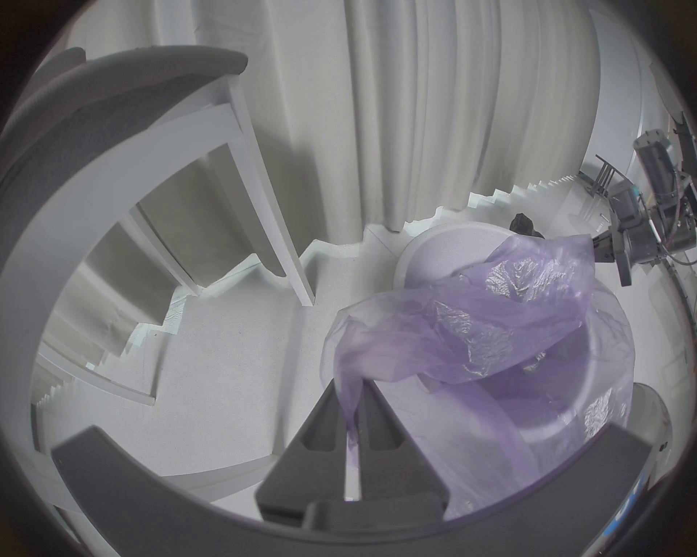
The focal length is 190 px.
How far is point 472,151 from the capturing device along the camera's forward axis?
425 millimetres

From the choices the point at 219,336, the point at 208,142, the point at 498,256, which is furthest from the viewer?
the point at 219,336

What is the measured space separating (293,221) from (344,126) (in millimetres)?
238

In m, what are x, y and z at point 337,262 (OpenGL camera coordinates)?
(-0.028, 0.047, -0.522)

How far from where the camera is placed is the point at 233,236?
45.0 cm

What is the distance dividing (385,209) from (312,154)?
25.6cm

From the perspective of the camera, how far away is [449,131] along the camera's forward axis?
0.367 metres

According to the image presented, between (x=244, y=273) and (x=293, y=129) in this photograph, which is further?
(x=244, y=273)

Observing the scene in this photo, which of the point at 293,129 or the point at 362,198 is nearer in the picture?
the point at 293,129

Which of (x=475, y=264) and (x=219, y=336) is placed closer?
(x=475, y=264)

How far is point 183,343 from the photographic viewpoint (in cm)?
39.3

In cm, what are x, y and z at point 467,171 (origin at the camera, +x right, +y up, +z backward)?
(37.3, 33.8, -47.6)

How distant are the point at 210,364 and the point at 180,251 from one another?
28.9cm

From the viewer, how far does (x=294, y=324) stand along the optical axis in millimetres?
415

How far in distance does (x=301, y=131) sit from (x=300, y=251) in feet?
0.948

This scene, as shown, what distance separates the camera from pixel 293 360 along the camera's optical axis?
36.2 cm

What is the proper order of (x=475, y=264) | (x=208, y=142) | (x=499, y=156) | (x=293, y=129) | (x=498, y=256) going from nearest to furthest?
(x=208, y=142) → (x=498, y=256) → (x=475, y=264) → (x=293, y=129) → (x=499, y=156)

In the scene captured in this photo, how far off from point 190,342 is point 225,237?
0.977ft

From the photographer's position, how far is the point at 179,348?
0.384 meters

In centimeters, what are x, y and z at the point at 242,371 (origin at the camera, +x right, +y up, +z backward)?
(-22.7, -19.7, -35.0)

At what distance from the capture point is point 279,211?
0.867ft

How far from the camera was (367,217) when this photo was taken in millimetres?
551

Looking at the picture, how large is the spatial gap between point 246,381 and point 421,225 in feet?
2.162
